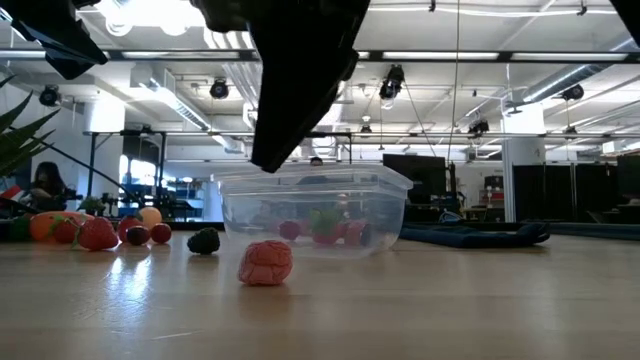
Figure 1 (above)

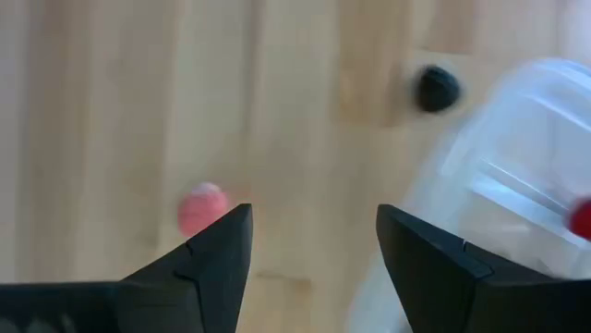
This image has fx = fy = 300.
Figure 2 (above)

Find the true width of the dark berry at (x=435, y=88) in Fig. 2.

0.029 m.

